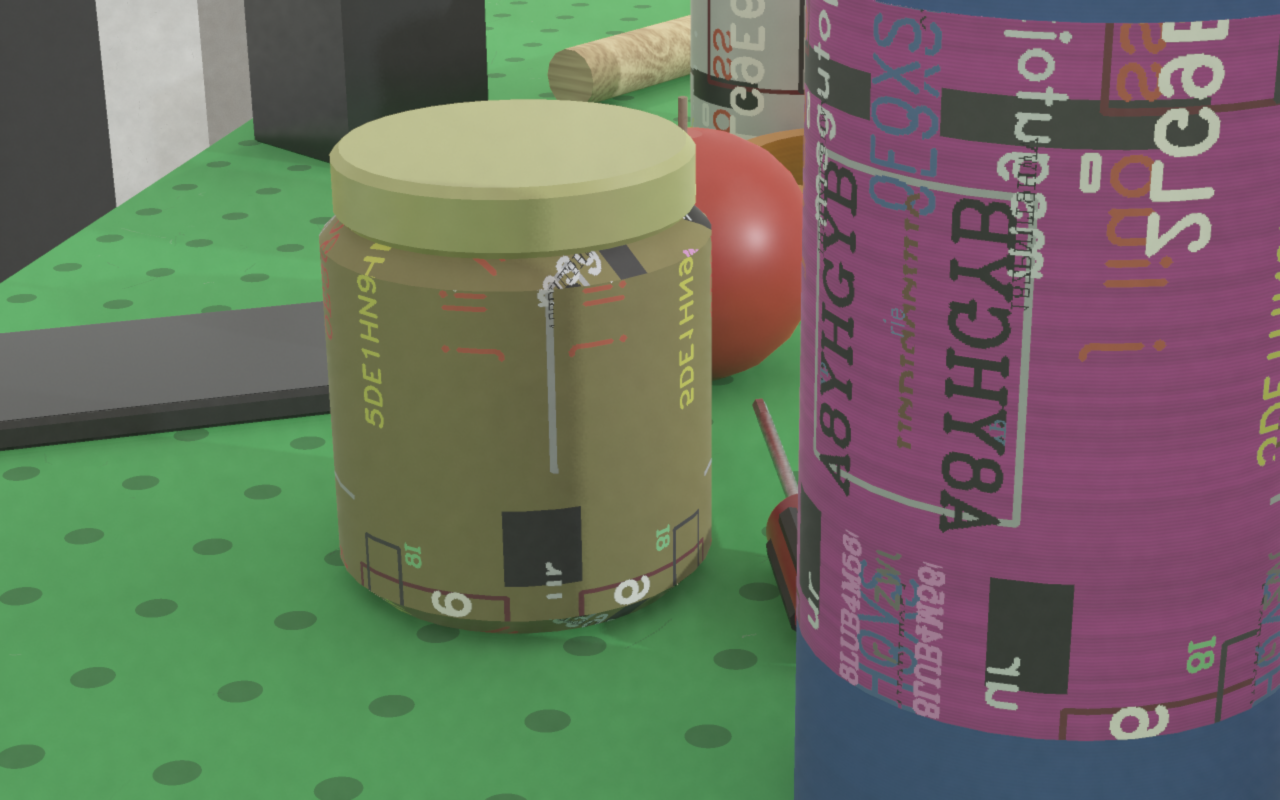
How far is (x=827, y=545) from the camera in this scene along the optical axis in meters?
0.37

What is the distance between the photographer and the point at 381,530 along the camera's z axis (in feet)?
1.54

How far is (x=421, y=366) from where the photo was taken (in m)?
0.45

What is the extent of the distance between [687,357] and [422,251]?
0.06m

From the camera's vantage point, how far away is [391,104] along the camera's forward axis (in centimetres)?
83.1

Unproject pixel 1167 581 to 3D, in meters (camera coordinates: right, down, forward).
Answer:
(0.082, 0.028, 0.340)

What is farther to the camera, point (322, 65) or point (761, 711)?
point (322, 65)

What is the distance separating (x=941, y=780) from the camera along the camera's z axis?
359mm

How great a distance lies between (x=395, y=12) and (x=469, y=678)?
1.390 feet

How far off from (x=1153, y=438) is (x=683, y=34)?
639mm

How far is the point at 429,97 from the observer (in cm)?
84.3

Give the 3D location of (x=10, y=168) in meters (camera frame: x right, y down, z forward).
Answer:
(-0.663, -0.244, 2.308)

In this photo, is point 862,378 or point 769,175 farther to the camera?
point 769,175

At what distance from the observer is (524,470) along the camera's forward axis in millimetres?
452

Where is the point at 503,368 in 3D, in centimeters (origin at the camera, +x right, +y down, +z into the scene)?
(-2.8, -0.6, 44.4)

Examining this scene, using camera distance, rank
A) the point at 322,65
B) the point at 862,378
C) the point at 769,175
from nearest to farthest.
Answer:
the point at 862,378 → the point at 769,175 → the point at 322,65

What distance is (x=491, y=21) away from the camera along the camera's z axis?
42.68 inches

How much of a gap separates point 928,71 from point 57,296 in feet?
1.42

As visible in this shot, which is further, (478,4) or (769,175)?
(478,4)

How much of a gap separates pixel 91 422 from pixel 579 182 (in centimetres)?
19.6

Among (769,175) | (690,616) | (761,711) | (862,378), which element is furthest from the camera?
(769,175)

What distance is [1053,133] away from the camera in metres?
0.32

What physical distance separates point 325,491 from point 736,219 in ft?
0.42
